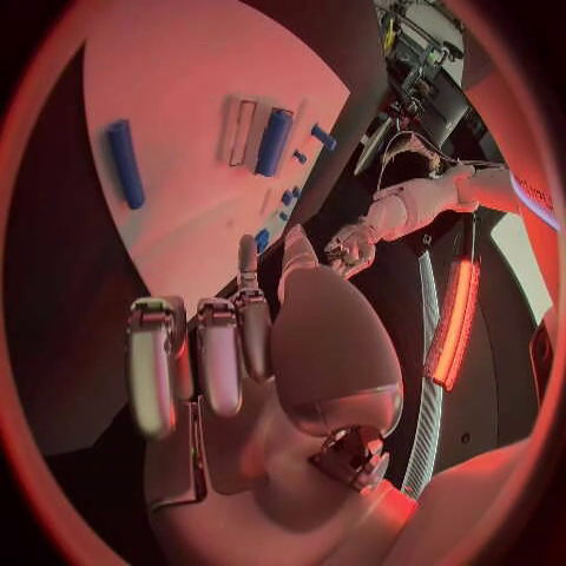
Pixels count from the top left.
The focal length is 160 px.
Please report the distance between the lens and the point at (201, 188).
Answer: 5.5 in
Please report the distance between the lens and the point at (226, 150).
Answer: 5.1 in
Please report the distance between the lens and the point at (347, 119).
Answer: 11.5 in
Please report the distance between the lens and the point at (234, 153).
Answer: 5.2 in
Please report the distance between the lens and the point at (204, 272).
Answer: 10.1 in
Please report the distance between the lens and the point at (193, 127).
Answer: 3.6 in
